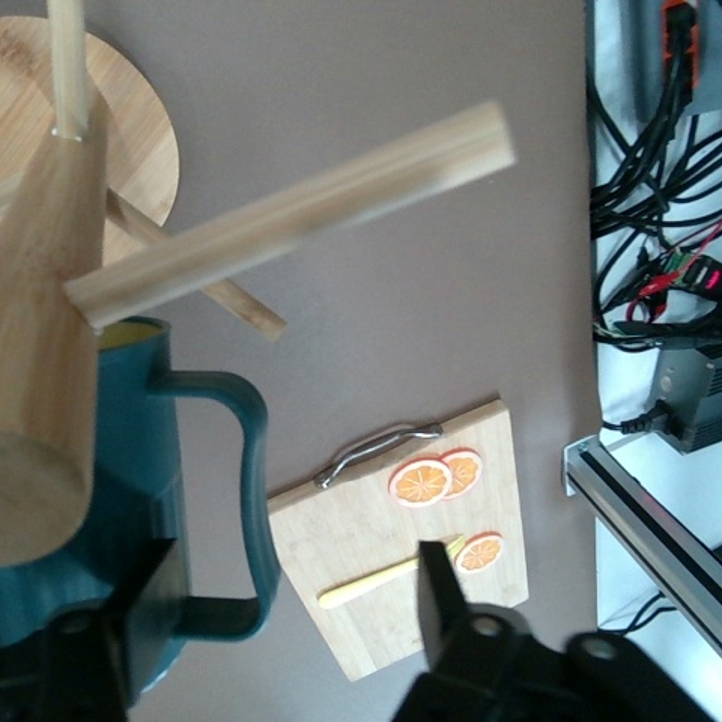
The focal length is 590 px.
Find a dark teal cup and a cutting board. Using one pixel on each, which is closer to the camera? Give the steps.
Dark teal cup: at (139, 495), depth ≈ 14.2 cm
Cutting board: at (343, 533), depth ≈ 53.0 cm
Depths: 14.2 < 53.0
Closer to the camera: dark teal cup
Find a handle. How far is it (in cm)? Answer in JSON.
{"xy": [209, 617], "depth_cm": 16.4}
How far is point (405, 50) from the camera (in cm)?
33.7
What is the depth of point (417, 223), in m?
0.40
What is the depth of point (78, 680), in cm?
9.4
